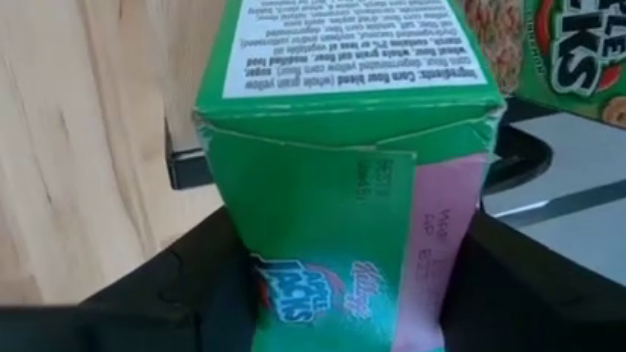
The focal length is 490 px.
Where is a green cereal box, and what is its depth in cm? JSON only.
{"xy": [349, 108], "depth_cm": 6.3}
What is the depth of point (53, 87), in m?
0.317
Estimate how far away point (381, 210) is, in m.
0.074
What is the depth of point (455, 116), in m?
0.064
